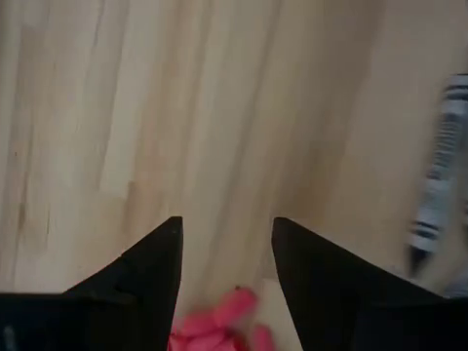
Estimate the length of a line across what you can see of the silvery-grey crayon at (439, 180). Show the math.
Actual size ≈ 9.0 cm
Edges: (417, 272), (465, 74)
Apparent size = √((465 − 417)² + (272 − 74)²) = 204 px
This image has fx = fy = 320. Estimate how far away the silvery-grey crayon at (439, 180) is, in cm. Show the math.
Distance from the camera = focal length × actual size / apparent size = 320 × 9.0 / 204 = 14.1 cm
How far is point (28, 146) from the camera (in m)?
0.233
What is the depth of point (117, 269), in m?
0.067
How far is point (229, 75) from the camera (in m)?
0.176
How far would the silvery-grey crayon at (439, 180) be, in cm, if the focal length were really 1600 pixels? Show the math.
Distance from the camera = focal length × actual size / apparent size = 1600 × 9.0 / 204 = 70.6 cm
